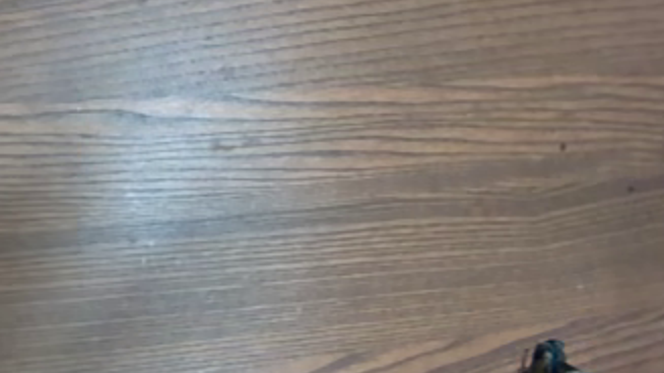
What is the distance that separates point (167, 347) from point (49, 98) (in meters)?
0.16

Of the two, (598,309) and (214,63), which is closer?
(214,63)

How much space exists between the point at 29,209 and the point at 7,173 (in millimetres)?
24

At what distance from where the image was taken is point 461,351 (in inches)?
17.47

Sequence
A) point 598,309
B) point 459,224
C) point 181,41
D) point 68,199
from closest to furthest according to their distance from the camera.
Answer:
point 68,199, point 181,41, point 459,224, point 598,309

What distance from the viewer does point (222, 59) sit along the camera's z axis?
1.279 feet

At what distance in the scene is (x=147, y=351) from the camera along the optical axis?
370mm

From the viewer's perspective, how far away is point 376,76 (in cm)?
42.7

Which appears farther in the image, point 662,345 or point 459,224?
point 662,345

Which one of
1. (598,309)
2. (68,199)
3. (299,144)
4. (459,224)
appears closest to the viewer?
(68,199)

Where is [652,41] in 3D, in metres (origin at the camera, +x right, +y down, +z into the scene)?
(0.221, -0.103, 0.505)

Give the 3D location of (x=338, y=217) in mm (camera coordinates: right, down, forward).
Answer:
(2, 19, 415)

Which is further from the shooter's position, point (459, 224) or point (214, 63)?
point (459, 224)

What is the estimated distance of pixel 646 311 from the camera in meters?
0.50

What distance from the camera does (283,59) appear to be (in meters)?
0.40

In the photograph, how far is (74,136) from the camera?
0.36m

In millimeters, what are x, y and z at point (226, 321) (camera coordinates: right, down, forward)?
(-63, 79, 387)

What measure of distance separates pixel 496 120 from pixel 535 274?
4.09 inches

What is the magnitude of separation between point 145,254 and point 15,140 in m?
0.10

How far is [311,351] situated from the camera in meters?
0.41

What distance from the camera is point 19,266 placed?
1.129ft

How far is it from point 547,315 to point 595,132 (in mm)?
128

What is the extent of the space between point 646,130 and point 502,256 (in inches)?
5.64
